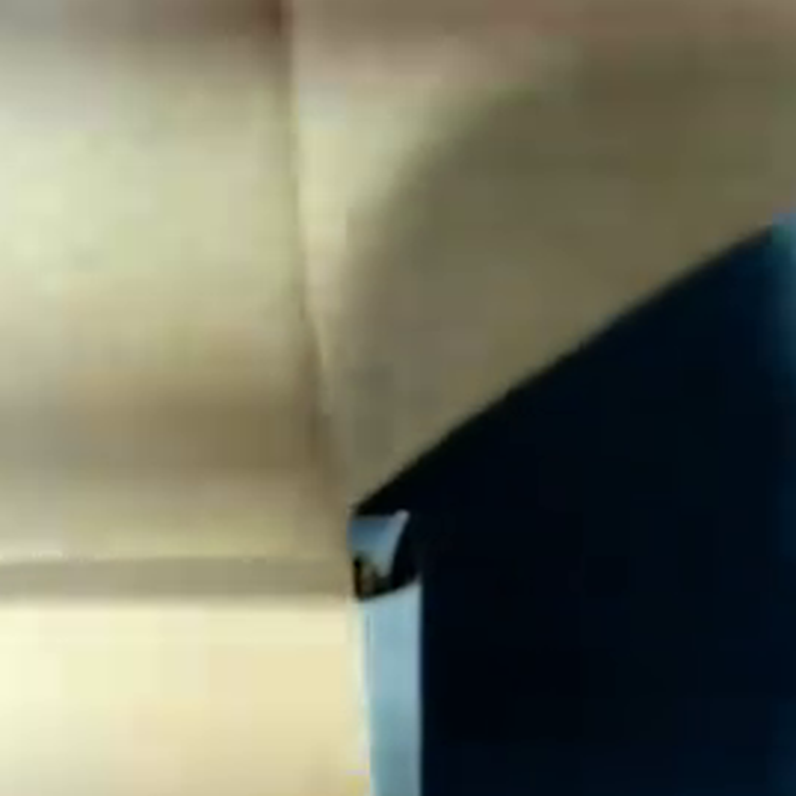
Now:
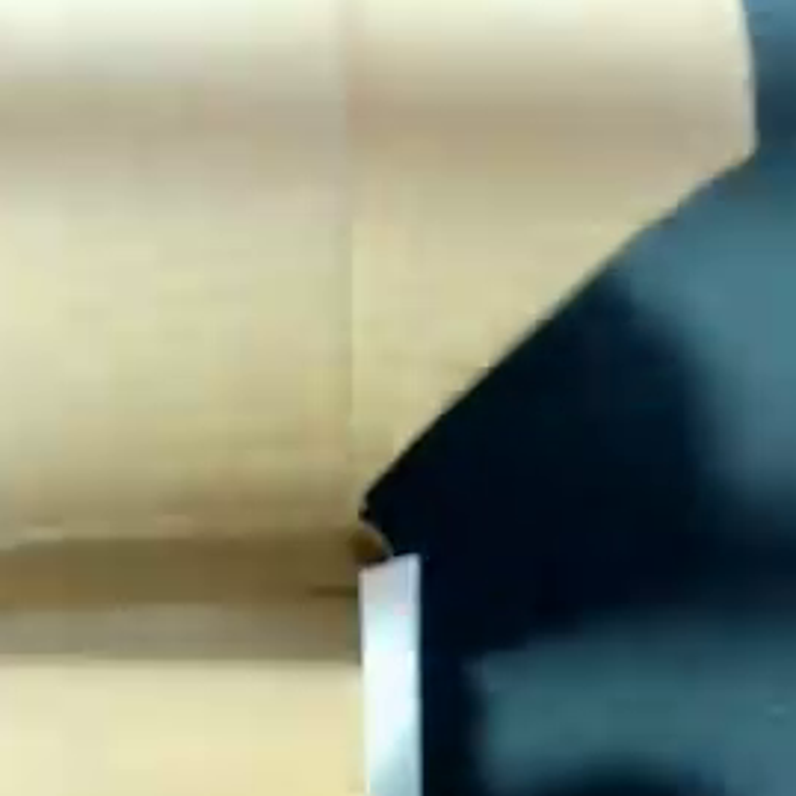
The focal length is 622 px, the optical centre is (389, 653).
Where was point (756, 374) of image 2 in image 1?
out of view
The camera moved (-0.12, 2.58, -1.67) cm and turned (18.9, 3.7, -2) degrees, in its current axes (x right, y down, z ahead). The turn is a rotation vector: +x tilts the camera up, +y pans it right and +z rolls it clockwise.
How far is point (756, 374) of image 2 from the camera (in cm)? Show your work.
Match in image 1: out of view, so can't triangulate
Estimated depth ~ 10.9 cm
